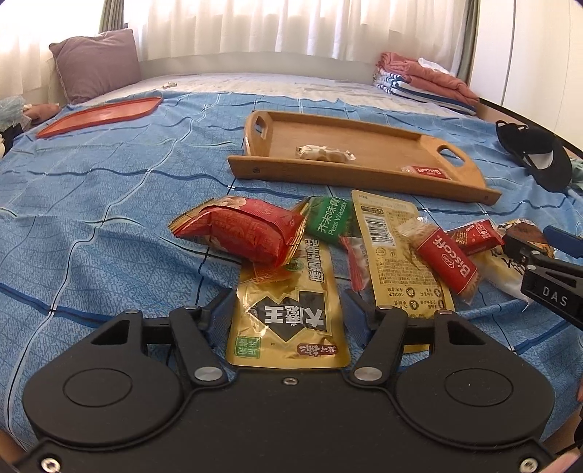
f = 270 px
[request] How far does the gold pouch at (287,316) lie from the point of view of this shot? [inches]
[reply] Approx. 5.8 inches.
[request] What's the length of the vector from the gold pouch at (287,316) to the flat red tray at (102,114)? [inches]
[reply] Approx. 29.7 inches.
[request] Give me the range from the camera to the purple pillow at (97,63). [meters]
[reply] Approx. 0.918 meters.
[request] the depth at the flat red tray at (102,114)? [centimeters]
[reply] Approx. 56.6 centimeters.
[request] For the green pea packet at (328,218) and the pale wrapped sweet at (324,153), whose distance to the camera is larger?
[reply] The pale wrapped sweet.
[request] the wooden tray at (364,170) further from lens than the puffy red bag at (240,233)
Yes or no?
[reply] Yes.
